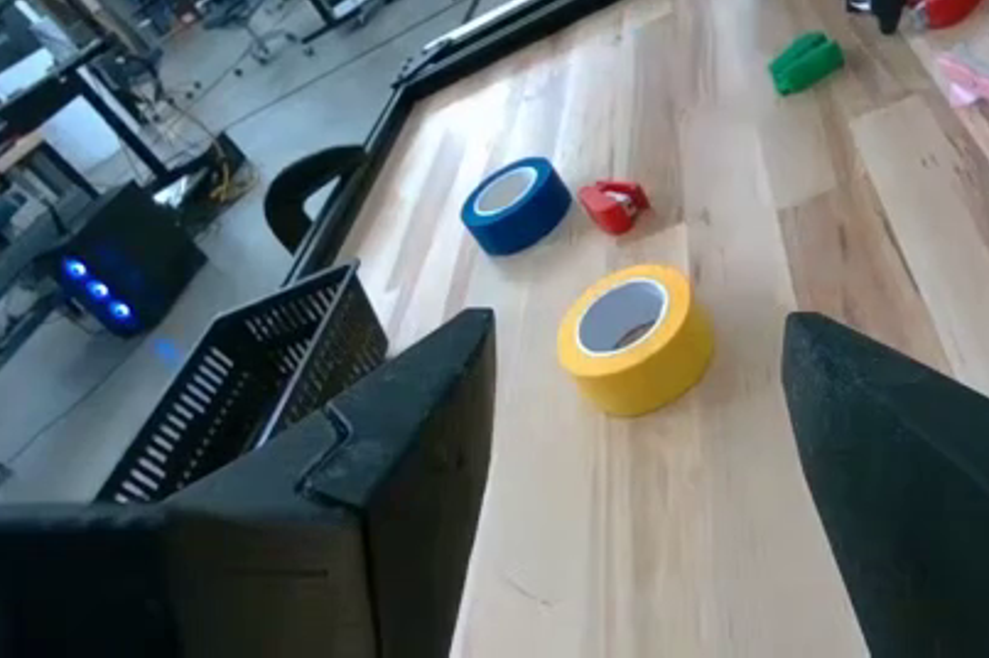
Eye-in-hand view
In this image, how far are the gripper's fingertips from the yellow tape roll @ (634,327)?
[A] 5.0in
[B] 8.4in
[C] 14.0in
[B]

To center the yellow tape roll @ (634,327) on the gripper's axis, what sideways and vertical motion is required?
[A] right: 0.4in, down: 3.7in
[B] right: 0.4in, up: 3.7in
[A]

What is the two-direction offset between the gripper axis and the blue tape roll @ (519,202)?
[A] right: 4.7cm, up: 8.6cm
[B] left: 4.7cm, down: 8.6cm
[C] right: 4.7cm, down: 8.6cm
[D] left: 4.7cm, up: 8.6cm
[B]

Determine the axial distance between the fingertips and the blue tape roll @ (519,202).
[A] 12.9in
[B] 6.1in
[A]

